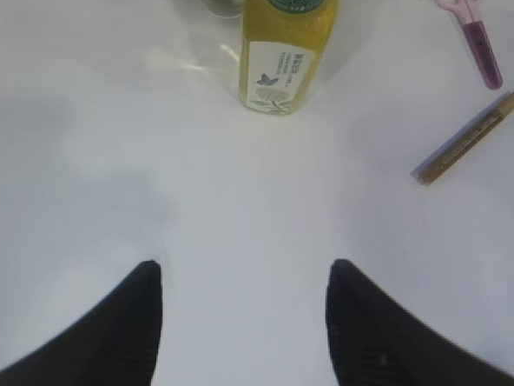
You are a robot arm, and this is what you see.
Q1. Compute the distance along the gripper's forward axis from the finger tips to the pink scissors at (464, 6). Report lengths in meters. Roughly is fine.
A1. About 0.34 m along the axis.

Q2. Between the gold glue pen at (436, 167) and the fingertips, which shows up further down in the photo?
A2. In the photo, the fingertips appear further down.

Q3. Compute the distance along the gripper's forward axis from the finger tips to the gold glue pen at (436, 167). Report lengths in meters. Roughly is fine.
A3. About 0.25 m along the axis.

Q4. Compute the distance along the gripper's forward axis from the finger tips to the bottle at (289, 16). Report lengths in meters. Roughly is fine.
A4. About 0.17 m along the axis.

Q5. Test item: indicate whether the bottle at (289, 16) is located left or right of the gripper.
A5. Should be right.

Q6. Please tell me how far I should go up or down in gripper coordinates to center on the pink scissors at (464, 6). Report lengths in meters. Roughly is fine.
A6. Shift 0.08 m up.

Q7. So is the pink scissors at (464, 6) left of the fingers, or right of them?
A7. Easy: right.

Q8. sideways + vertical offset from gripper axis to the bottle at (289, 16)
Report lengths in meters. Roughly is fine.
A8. The gripper should go 0.03 m right and 0.07 m up.

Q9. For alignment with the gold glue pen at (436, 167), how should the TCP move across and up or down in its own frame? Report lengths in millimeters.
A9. It's 170 mm right and 53 mm down.

